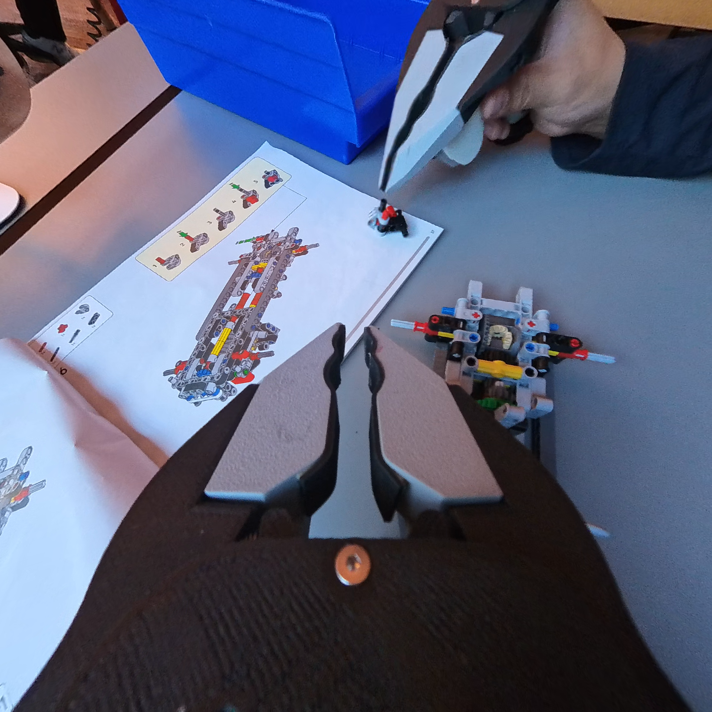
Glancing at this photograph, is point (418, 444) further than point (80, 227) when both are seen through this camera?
No

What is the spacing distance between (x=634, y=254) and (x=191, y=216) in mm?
366

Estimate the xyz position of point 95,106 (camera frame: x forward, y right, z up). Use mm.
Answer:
(336, -294, 280)

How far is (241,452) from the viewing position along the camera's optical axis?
0.240 ft

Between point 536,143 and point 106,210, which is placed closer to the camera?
point 106,210

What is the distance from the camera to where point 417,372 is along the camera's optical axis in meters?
0.101

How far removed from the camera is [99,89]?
13.81 inches

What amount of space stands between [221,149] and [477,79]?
242mm

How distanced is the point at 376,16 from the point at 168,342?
42.4 cm

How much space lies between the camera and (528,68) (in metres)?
0.206

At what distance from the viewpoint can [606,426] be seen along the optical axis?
0.600 ft

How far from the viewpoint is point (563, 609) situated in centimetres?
4.5

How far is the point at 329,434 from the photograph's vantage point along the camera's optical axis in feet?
0.256

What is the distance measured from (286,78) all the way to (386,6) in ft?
0.650

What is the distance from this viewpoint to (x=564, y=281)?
22.6 centimetres

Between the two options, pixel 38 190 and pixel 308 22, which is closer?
pixel 308 22

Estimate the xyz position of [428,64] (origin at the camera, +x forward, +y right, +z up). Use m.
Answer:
(0.203, 0.049, 0.198)

